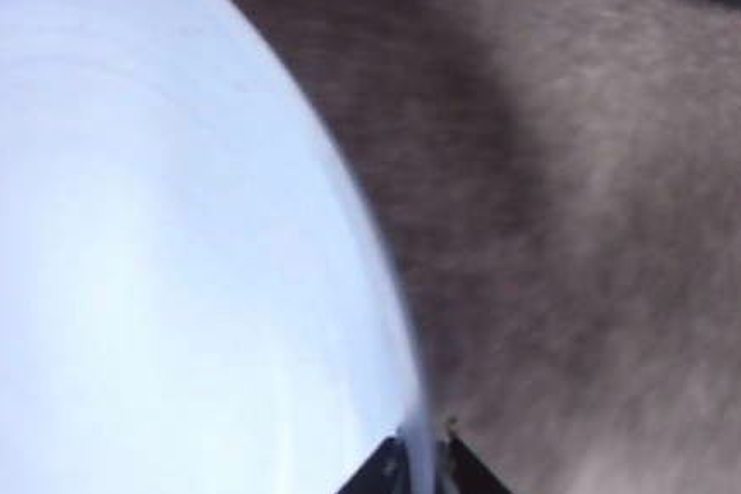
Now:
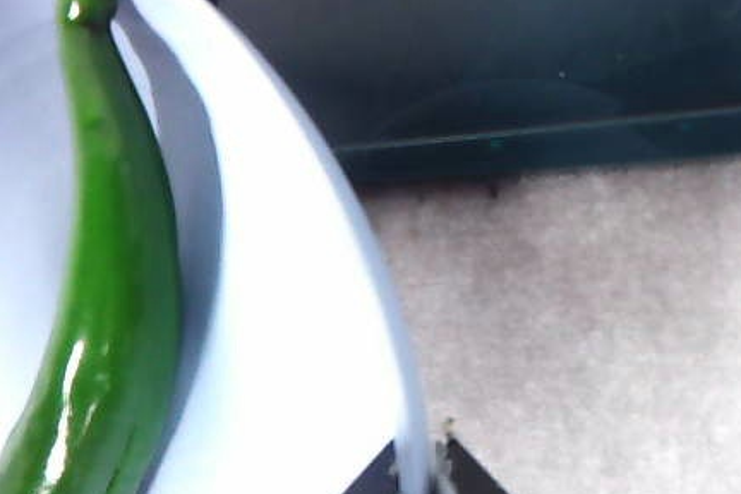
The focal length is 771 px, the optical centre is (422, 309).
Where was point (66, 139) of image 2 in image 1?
out of view
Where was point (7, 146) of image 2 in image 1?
out of view
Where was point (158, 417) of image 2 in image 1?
out of view
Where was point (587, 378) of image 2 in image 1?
[488, 294]
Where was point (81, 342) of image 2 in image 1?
out of view
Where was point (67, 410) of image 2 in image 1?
out of view
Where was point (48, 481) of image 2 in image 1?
out of view
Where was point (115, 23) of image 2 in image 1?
out of view
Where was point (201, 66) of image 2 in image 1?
out of view
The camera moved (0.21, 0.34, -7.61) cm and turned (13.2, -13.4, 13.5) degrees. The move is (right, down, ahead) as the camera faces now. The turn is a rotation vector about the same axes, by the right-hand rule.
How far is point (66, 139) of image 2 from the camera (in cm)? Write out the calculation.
In image 1: out of view, so can't triangulate
Depth by eye ≈ 17.3 cm
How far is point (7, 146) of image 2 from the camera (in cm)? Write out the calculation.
In image 1: out of view, so can't triangulate
Depth by eye ≈ 18.1 cm
